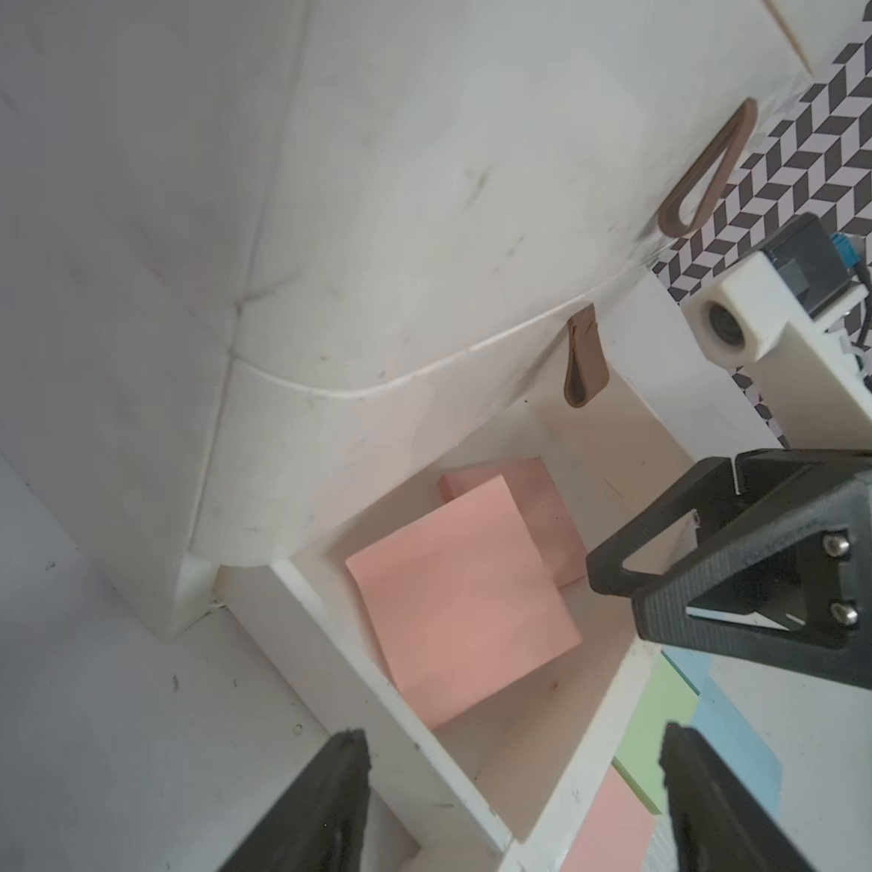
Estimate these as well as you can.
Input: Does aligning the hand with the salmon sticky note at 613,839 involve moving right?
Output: yes
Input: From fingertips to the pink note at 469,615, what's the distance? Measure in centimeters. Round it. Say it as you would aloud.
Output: fourteen centimetres
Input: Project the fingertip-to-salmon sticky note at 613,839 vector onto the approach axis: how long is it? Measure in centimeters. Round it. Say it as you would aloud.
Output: eight centimetres
